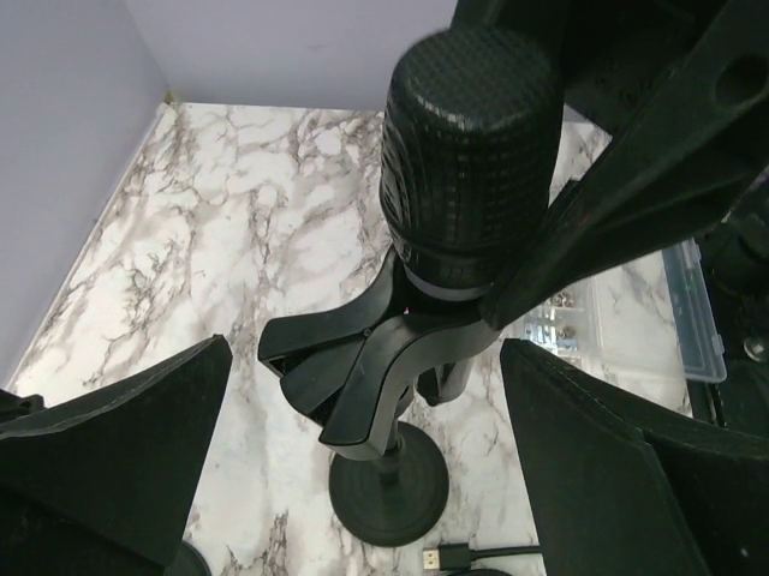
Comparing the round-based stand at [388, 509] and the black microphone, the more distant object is the round-based stand.
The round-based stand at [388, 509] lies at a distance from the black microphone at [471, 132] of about 38.8 centimeters.
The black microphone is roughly 3.9 centimeters across.
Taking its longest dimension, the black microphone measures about 7.2 centimeters.
